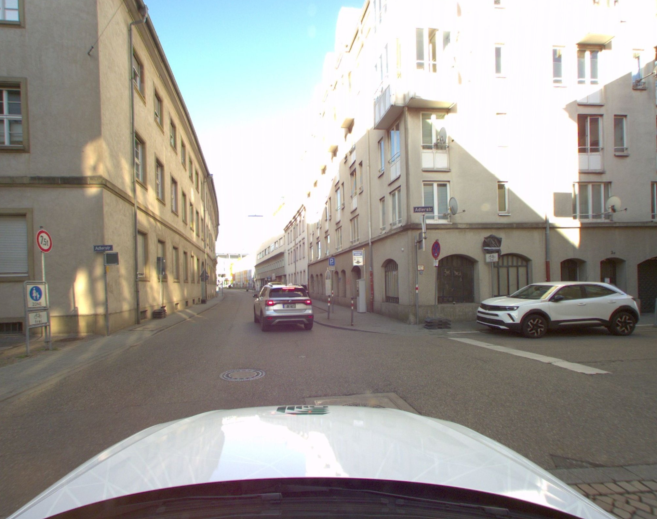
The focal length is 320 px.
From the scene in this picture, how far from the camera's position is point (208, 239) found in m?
34.9

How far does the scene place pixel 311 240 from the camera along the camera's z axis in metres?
32.0

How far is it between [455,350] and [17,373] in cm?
882

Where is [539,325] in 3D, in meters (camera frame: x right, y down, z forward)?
(5.82, 1.84, 9.34)

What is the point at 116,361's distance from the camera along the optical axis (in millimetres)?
6293

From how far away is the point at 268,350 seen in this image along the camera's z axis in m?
6.91

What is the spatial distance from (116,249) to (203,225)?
851 inches

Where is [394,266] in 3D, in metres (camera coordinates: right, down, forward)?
(2.72, 0.32, 13.92)

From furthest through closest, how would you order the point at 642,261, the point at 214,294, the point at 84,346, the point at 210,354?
the point at 214,294 → the point at 642,261 → the point at 84,346 → the point at 210,354

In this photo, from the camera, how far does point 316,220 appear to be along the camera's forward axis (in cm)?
2900

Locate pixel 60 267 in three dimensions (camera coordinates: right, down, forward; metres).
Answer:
(-8.94, 0.23, 9.67)

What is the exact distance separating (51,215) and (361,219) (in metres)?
13.2

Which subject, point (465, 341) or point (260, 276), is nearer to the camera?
point (465, 341)

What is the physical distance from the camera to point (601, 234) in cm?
1369

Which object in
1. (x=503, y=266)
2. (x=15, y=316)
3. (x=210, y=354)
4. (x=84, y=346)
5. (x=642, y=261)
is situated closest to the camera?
(x=210, y=354)

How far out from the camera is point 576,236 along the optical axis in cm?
1348

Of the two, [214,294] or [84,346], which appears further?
[214,294]

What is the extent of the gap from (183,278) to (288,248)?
84.2ft

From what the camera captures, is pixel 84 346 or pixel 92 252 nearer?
pixel 84 346

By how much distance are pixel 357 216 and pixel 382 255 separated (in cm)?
426

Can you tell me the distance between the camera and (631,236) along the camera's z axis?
14.0 m

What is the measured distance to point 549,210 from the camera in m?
13.3

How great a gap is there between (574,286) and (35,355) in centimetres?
1464
